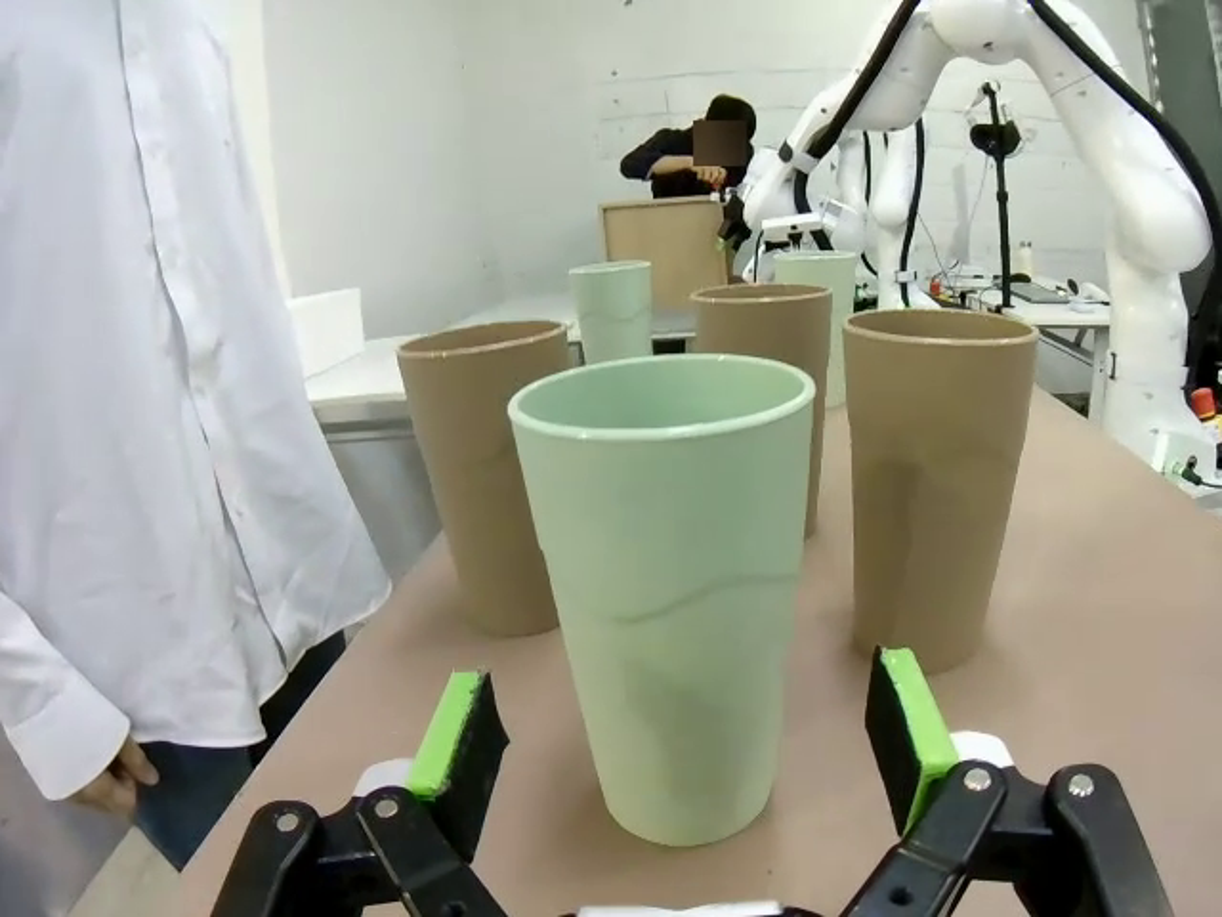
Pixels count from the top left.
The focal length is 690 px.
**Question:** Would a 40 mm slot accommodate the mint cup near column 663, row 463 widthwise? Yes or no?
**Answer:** No

